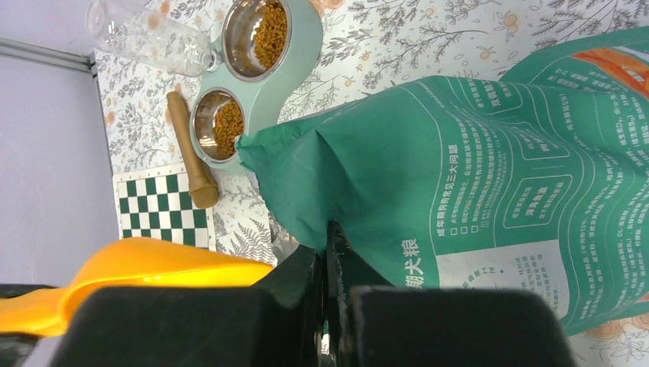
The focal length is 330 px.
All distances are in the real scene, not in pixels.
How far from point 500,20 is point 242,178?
0.44 metres

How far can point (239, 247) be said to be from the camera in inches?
23.42

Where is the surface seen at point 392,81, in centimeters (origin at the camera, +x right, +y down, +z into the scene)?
(8.6, -14.1, 44.0)

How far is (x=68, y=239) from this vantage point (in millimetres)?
762

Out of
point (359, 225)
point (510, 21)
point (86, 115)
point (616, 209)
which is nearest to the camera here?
point (359, 225)

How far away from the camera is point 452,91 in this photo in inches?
7.40

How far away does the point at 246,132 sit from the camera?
1.653ft

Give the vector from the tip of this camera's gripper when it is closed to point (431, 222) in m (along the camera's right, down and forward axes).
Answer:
(0.051, -0.001, 0.012)

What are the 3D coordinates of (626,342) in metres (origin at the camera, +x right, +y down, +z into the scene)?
(0.307, 0.160, 0.338)

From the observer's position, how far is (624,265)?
0.18 metres

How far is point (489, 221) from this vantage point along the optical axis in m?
0.17

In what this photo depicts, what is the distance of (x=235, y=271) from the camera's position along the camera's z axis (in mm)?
168

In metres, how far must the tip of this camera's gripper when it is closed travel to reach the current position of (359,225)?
0.02

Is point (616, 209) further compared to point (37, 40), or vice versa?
point (37, 40)

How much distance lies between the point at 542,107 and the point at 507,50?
22.3cm

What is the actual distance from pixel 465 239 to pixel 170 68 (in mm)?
481

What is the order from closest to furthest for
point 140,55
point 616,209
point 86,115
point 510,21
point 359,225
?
1. point 359,225
2. point 616,209
3. point 510,21
4. point 140,55
5. point 86,115

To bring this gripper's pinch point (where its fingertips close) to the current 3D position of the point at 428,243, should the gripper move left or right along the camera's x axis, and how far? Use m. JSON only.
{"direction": "right", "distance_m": 0.050}

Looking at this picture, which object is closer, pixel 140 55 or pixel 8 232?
pixel 140 55

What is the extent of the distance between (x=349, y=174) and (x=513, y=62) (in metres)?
0.33

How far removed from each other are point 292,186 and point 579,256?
0.516 ft

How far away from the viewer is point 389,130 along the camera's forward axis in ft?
0.52

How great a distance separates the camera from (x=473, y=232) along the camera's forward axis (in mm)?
164

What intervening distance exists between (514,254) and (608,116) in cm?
11.0

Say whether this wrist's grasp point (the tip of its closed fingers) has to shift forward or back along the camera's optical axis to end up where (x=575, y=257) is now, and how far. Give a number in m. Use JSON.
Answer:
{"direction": "forward", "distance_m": 0.023}

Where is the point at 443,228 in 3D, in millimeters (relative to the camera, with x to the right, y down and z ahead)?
(57, 20, 162)
